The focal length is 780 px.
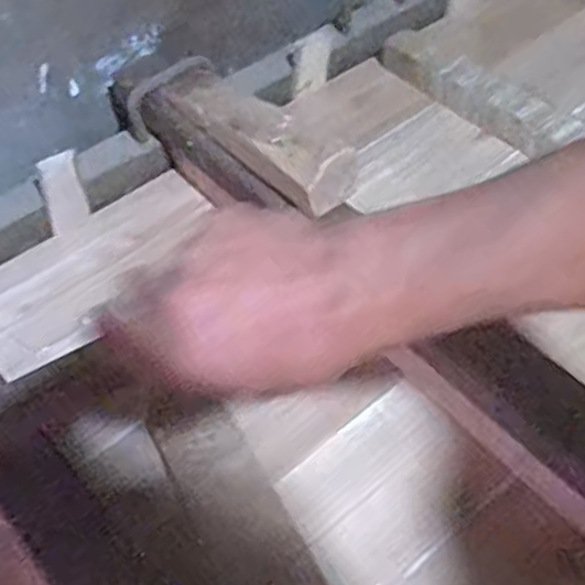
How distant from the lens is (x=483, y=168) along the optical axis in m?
0.93

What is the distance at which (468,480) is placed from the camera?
0.66 meters

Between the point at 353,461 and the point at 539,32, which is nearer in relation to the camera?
the point at 353,461

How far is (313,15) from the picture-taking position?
109.5 cm

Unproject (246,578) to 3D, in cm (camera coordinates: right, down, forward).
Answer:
(-3.4, 20.7, 56.8)

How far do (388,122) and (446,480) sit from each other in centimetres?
51.1

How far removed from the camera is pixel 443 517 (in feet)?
2.12

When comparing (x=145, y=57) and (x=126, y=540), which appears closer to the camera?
(x=126, y=540)

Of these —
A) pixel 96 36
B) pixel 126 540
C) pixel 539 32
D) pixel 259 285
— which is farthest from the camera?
pixel 539 32

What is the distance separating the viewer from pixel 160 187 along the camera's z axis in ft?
3.05

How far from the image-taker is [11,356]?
766 millimetres

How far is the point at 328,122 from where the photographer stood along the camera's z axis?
1.00 meters

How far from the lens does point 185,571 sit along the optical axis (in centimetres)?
57.3

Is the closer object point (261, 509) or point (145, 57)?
point (261, 509)

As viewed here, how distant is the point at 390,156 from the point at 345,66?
0.17 meters

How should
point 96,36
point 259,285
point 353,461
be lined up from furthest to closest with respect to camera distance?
point 96,36 > point 353,461 > point 259,285

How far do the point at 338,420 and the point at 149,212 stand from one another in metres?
0.37

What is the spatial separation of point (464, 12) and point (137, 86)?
51.3 cm

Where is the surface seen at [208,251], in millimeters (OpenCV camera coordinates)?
(-39, -19, 366)

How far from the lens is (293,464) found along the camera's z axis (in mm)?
644

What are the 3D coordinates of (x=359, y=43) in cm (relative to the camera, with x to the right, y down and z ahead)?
(8.9, -32.9, 102.2)

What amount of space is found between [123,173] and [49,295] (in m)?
0.17

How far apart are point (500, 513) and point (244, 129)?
1.381 ft
